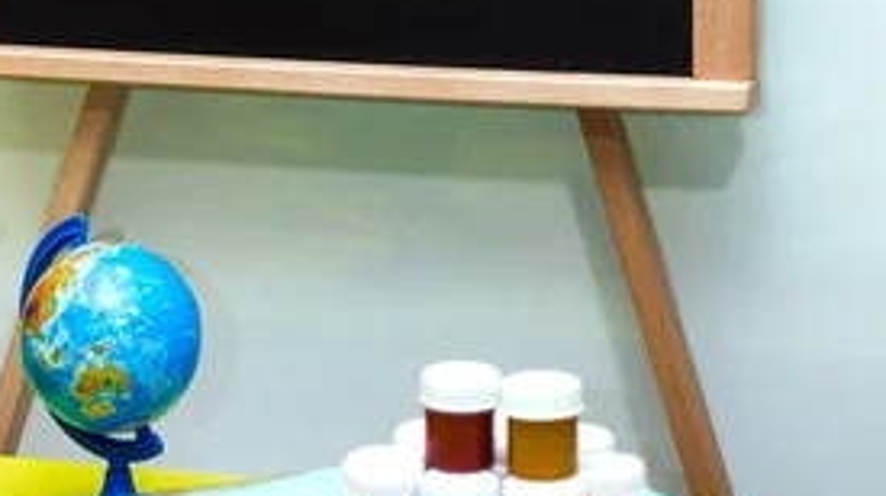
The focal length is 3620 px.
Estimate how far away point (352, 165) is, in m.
2.01
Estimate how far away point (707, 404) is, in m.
1.96
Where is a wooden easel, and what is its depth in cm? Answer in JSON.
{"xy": [610, 149], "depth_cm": 190.6}
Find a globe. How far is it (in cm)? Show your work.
Position in the image: (111, 339)
Endpoints: (104, 455), (117, 246)
Size in pixels = sqrt((117 - 104)^2 + (455 - 246)^2) = 209 px
Real size ≈ 8.9 cm
Depth = focal length * real size / size in pixels = 3620 * 8.9 / 209 = 154.2 cm
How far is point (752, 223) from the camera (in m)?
1.96
